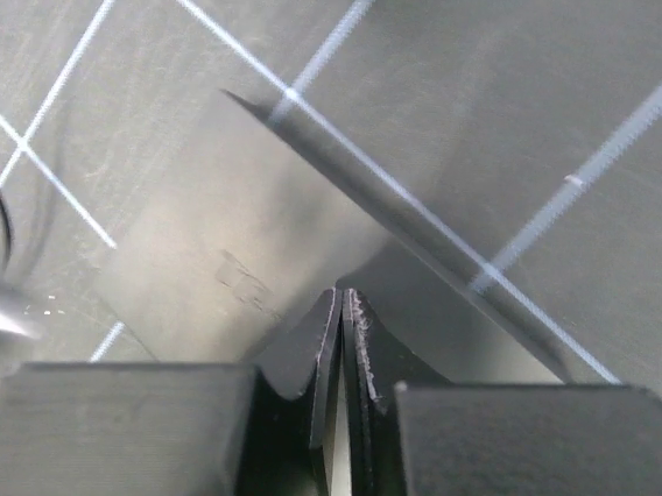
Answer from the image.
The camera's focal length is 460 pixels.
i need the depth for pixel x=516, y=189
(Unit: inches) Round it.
Around 6 in.

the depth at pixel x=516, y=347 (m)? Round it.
Around 0.13 m.

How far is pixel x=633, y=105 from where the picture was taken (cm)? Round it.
Around 14 cm.

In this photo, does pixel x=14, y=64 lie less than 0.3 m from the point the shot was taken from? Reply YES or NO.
YES.

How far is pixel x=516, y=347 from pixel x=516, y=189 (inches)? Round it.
Around 2 in.

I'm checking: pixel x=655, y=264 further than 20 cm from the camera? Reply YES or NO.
NO.

